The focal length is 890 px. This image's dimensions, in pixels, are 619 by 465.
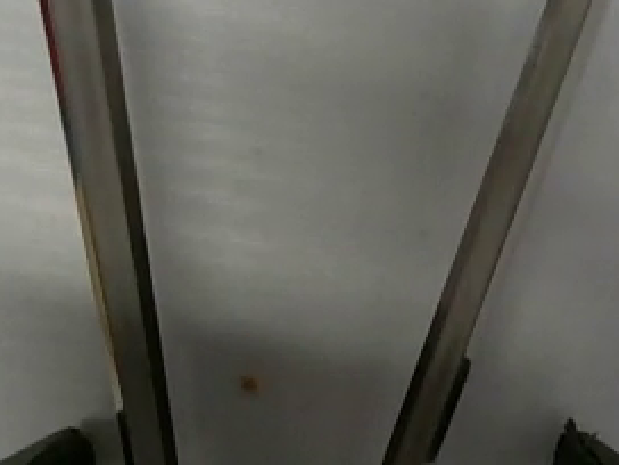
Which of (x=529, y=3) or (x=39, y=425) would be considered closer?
(x=529, y=3)

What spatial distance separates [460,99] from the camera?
0.13m

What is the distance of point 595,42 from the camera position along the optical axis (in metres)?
0.12

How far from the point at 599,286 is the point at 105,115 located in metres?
0.08

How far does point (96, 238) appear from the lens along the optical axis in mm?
138

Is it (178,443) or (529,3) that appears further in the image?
(178,443)

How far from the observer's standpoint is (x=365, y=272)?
137mm

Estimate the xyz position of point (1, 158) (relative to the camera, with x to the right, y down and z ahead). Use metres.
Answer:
(-0.045, -0.010, 0.135)

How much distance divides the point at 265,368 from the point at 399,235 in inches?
1.20

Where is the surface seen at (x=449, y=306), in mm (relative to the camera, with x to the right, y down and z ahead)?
(22, 12, 138)

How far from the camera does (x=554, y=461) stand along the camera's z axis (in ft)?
0.47

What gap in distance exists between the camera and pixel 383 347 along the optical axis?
0.14m

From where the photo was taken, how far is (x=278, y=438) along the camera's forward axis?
146 millimetres

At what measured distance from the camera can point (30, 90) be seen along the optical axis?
132 millimetres

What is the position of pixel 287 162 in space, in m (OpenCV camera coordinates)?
(-0.003, -0.010, 0.133)

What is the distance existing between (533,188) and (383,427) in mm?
45

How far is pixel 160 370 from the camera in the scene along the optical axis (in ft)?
0.47

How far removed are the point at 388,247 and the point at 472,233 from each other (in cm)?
1.3

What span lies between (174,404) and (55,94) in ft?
0.17
